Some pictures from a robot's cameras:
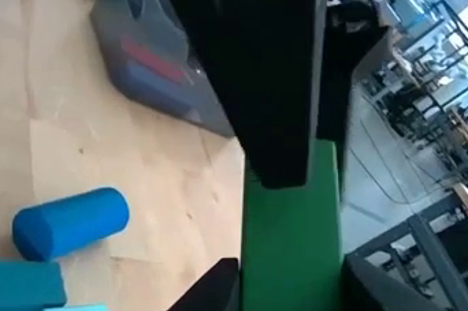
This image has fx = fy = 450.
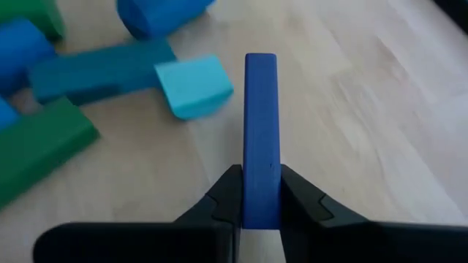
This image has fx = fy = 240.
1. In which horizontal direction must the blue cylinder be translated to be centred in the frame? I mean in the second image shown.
right
